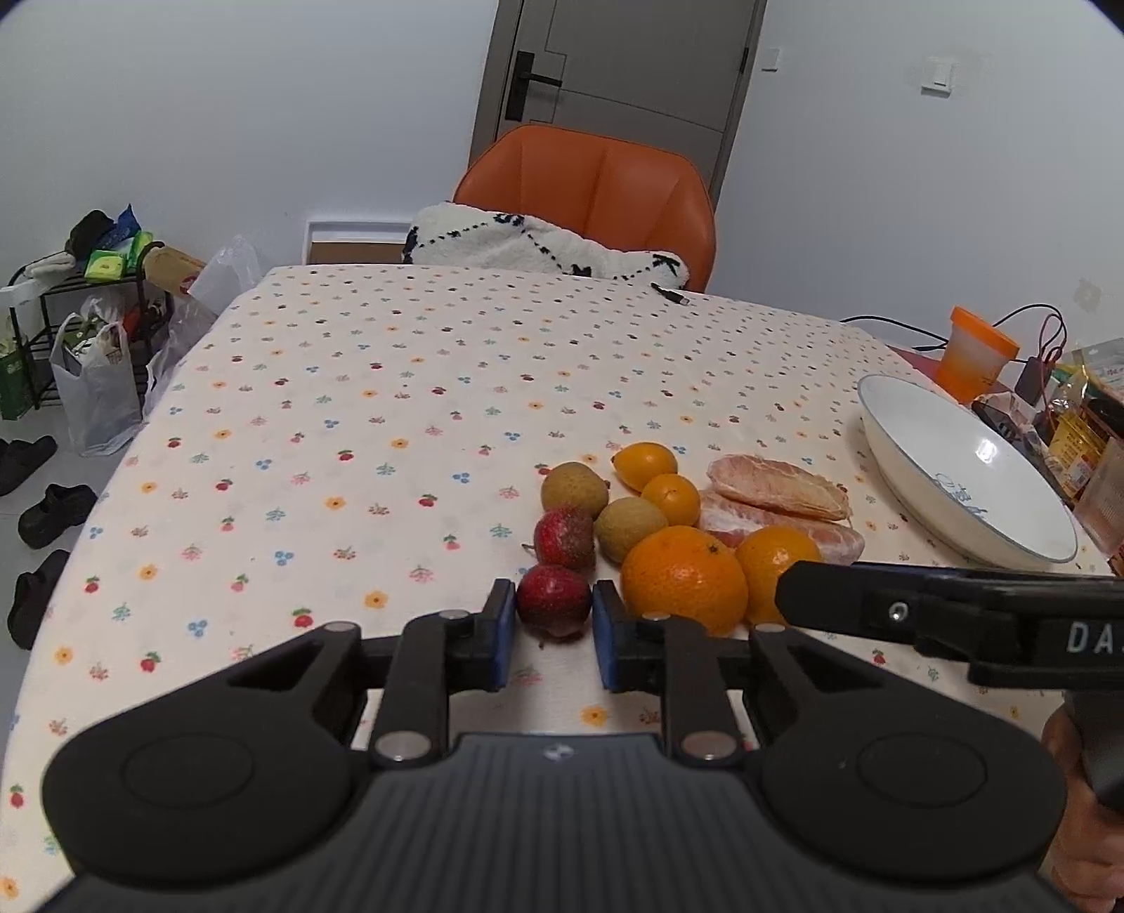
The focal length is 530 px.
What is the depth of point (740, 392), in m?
0.353
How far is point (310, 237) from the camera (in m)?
1.386
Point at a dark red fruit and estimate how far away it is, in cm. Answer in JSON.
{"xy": [552, 597], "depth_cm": 15.2}
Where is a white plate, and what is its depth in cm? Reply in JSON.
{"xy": [969, 486], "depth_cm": 31.1}
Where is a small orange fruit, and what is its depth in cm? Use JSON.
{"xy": [638, 464], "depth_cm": 22.8}
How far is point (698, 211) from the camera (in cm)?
83.1
